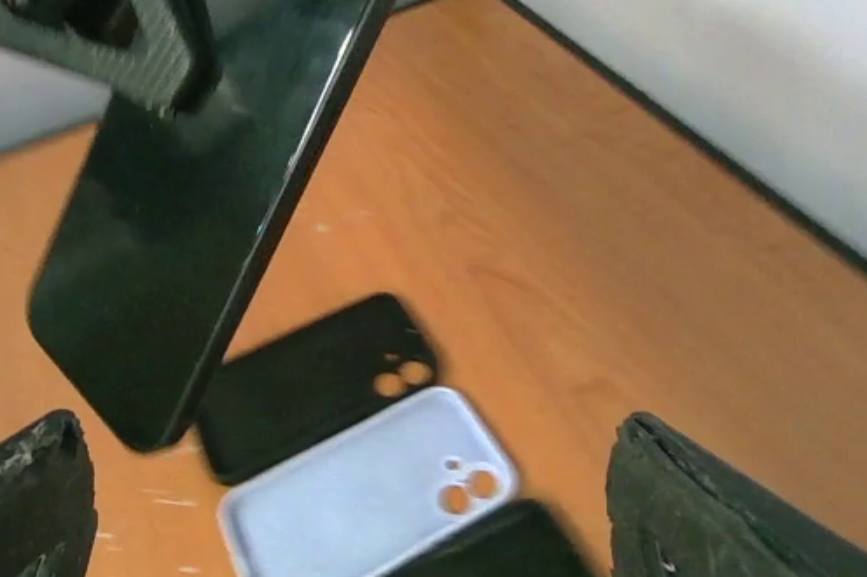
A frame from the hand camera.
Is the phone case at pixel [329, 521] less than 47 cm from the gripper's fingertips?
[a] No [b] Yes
[b] Yes
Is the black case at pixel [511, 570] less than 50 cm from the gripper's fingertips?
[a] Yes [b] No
[a] Yes
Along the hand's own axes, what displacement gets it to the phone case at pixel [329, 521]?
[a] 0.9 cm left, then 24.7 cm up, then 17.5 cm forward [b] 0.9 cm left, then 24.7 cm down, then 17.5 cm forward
[b] 0.9 cm left, then 24.7 cm down, then 17.5 cm forward
